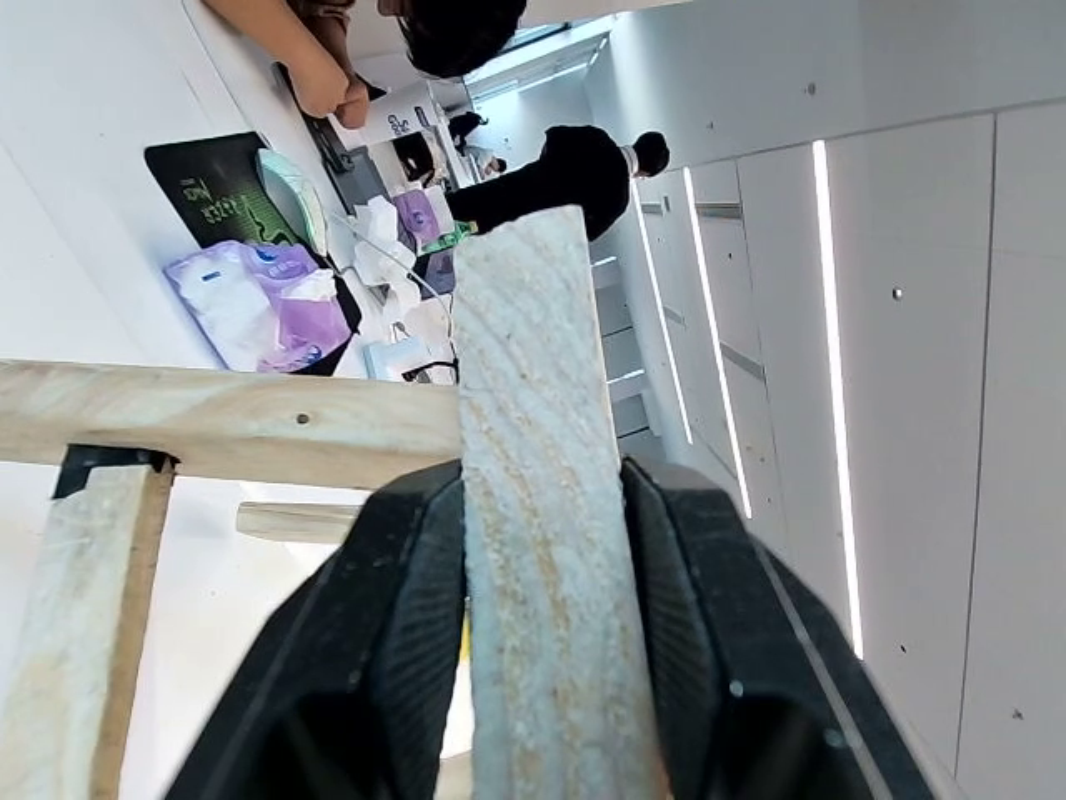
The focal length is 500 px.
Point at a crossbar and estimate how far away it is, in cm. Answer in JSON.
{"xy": [234, 427], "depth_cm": 11.6}
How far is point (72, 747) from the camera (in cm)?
9.9
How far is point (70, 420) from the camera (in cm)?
11.7
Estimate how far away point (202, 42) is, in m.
0.48
